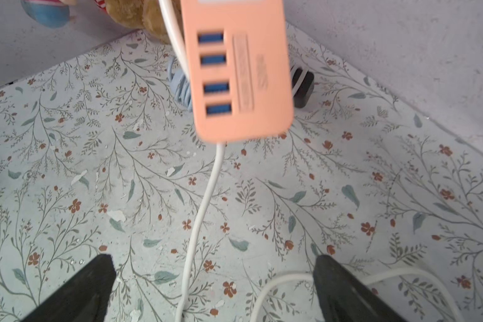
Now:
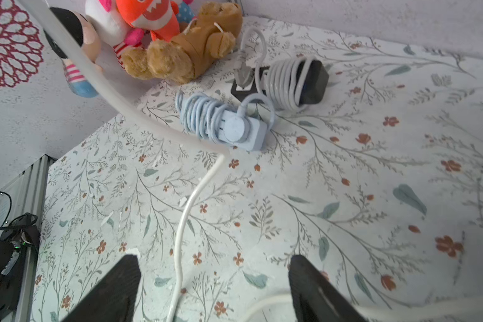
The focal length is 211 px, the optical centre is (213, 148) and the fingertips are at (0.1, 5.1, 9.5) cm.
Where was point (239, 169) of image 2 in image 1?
[227, 150]
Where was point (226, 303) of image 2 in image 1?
[214, 262]
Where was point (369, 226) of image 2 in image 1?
[323, 211]
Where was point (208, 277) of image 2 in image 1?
[198, 240]
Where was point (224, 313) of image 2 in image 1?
[212, 269]
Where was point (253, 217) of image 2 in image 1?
[238, 194]
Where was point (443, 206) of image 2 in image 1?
[368, 202]
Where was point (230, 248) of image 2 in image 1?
[218, 218]
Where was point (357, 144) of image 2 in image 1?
[323, 148]
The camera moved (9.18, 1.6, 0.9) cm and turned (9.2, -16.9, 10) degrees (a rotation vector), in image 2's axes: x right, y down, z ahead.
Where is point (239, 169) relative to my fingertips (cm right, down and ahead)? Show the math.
Same point in image 1: (227, 150)
Lens distortion: small
Without the rotation = (227, 150) rotated by (-9.2, 16.9, -10) degrees = (296, 177)
Disparity in x = 296 − 239 = 57 px
Pixels from centre = 296 − 213 = 83 px
Depth = (focal length × move right − pixels from centre × move ahead) ÷ disparity = (211 × 9.18 − 83 × 0.9) ÷ 57 = (1936.98 − 74.7) ÷ 57 = 1862.28 ÷ 57 = 32.7 cm
Right of the camera ≈ 4.0 cm
Down from the camera ≈ 3.1 cm
Offset = (right, down, depth) − fingertips = (4.0, 3.1, 32.7) − (0.1, 5.1, 9.5) = (3.9, -2.0, 23.2) cm
Between the fingers? no
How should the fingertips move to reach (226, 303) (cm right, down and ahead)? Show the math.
Same point in image 1: (214, 262)
Lens distortion: small
Without the rotation = (214, 262) rotated by (-9.2, 16.9, -10) degrees = (309, 312)
Disparity in x = 309 − 226 = 83 px
Pixels from centre = 309 − 213 = 96 px
Depth = (focal length × move right − pixels from centre × move ahead) ÷ disparity = (211 × 9.18 − 96 × 0.9) ÷ 83 = (1936.98 − 86.4) ÷ 83 = 1850.58 ÷ 83 = 22.3 cm
Right of the camera ≈ 1.4 cm
Down from the camera ≈ 15.4 cm
Offset = (right, down, depth) − fingertips = (1.4, 15.4, 22.3) − (0.1, 5.1, 9.5) = (1.3, 10.3, 12.8) cm
Between the fingers? no
